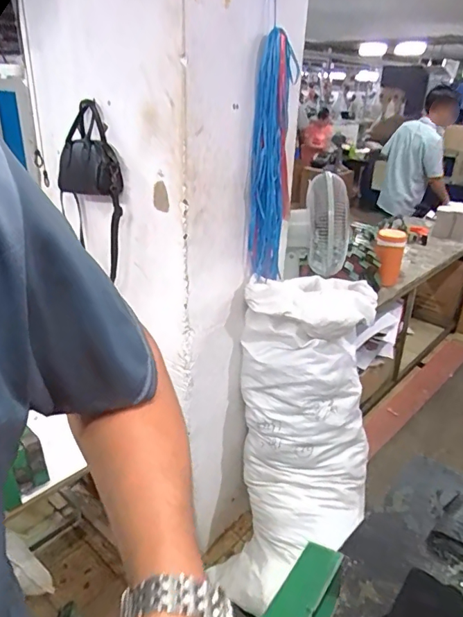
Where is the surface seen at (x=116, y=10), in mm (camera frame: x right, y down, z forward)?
(-258, -671, 1062)

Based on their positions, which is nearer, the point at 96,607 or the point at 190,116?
the point at 190,116

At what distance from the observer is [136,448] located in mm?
322

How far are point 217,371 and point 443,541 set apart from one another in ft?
3.108

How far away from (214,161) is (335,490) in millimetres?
1007

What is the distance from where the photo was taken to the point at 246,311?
1.348 metres

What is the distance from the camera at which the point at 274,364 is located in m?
1.363

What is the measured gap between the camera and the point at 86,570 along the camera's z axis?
63.28 inches

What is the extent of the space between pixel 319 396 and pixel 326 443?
0.163m

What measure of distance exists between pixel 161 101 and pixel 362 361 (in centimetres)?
160.5

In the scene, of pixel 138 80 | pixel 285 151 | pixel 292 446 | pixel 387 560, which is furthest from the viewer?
pixel 292 446

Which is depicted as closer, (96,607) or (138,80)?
(138,80)

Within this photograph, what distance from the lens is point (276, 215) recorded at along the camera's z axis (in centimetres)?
132.3

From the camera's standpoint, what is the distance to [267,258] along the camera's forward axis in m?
1.401

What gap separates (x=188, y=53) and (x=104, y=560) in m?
1.599

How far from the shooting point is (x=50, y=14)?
118.0 centimetres

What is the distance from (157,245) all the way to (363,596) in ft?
2.889

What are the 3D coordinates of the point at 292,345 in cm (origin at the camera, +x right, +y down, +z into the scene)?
(17.3, 10.4, 132.7)

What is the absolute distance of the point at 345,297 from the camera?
1342mm

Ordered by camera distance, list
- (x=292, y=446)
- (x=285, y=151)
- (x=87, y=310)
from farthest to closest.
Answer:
(x=292, y=446), (x=285, y=151), (x=87, y=310)

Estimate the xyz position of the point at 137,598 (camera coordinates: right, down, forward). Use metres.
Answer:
(-0.050, 0.153, 0.250)

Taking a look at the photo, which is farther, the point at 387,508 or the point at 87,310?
the point at 387,508

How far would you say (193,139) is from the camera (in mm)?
1081
